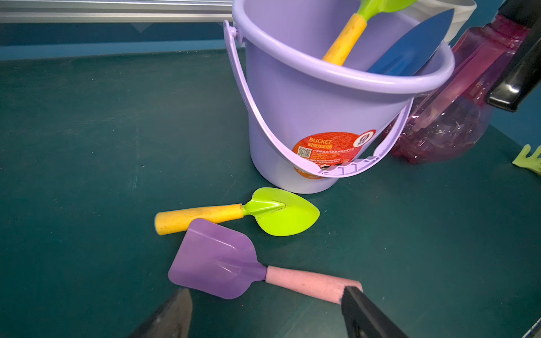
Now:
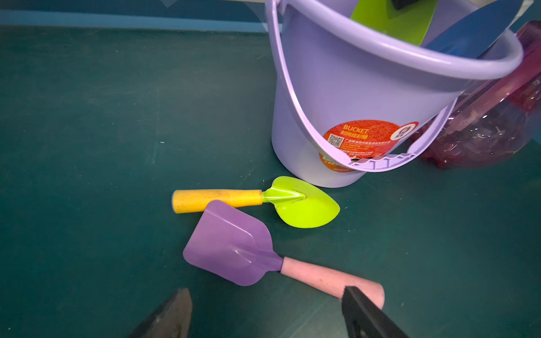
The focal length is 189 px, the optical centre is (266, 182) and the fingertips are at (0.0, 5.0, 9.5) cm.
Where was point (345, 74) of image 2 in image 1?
[301, 95]
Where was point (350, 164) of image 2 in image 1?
[320, 172]
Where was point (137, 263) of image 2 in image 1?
[123, 289]
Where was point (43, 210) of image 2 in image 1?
[25, 247]
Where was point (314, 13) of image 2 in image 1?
[266, 46]
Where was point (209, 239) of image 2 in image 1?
[194, 256]
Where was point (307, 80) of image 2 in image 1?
[270, 101]
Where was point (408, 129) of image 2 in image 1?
[368, 136]
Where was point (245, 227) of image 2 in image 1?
[229, 241]
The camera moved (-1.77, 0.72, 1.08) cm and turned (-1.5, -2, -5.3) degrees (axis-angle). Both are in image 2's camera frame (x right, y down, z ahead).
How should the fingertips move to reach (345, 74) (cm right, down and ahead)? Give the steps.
Same point in image 1: (301, 95)
Lens distortion: small
With the camera's turn undone = (301, 95) rotated by (1.5, 2, 5.3) degrees = (317, 92)
Parallax in x = 317 − 345 = -28 px
Pixels from centre = 317 − 266 = 51 px
Depth = (focal length × move right − pixels from centre × move ahead) / parallax = (189 × (-1.77) − 51 × 1.08) / (-28) = (-334.53 − 55.08) / (-28) = -389.61 / (-28) = 13.9 cm
Right of the camera ≈ 5.8 cm
Down from the camera ≈ -7.5 cm
From the fingertips = (right, down, depth) − fingertips = (5.8, -7.5, 13.9) − (0.0, 5.0, 9.5) = (5.8, -12.5, 4.4) cm
If I closed now, would that point be between the fingertips? no
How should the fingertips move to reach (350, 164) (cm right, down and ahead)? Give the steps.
Same point in image 1: (320, 172)
Lens distortion: small
With the camera's turn undone = (320, 172) rotated by (1.5, 2, 5.3) degrees = (328, 172)
Parallax in x = 328 − 350 = -22 px
Pixels from centre = 328 − 266 = 62 px
Depth = (focal length × move right − pixels from centre × move ahead) / parallax = (189 × (-1.77) − 62 × 1.08) / (-22) = (-334.53 − 66.96) / (-22) = -401.49 / (-22) = 18.2 cm
Right of the camera = (x − centre x) × depth / focal length = (350 − 266) × 18.2 / 189 = 8.1 cm
Down from the camera = (y − centre y) × depth / focal length = (164 − 182) × 18.2 / 189 = -1.7 cm
From the fingertips = (right, down, depth) − fingertips = (8.1, -1.7, 18.2) − (0.0, 5.0, 9.5) = (8.1, -6.7, 8.7) cm
If I closed now, would that point be between the fingertips? no
